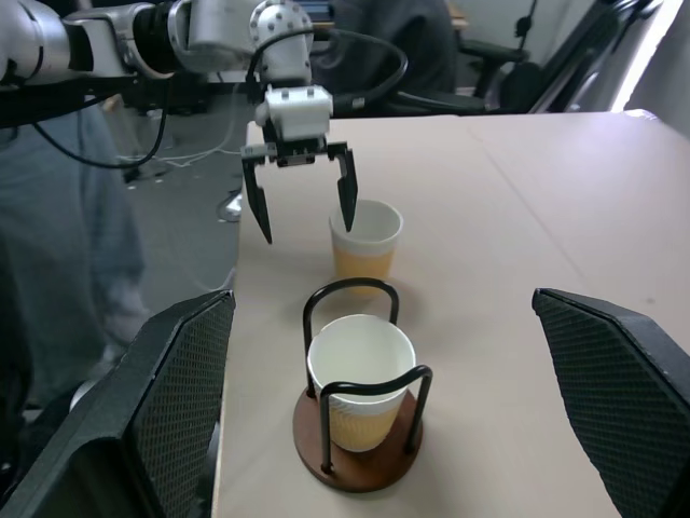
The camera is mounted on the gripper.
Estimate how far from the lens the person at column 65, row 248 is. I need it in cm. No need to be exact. 79 cm
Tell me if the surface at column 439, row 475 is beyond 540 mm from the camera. no
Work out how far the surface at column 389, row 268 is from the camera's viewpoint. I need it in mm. 442 mm
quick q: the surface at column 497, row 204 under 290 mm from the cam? no
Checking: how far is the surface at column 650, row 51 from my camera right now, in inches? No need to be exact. 46 in
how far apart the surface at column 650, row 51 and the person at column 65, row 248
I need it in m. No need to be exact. 1.51 m
